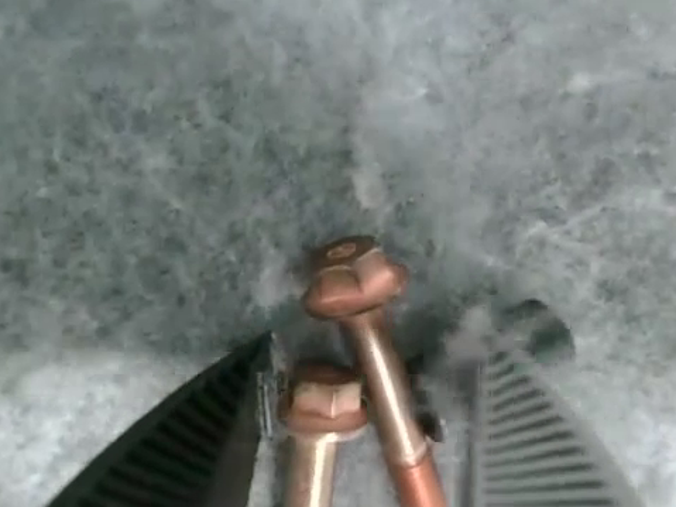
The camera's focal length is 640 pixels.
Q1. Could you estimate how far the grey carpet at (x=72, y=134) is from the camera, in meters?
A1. 0.108 meters

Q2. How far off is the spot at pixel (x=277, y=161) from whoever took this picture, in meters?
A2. 0.123 meters

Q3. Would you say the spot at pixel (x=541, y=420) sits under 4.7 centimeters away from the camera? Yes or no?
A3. no

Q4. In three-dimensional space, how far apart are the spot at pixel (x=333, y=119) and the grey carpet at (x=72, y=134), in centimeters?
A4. 4.9 centimeters

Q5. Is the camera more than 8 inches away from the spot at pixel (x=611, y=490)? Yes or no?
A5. no

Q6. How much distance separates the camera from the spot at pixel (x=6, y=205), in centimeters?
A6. 10.6 centimeters

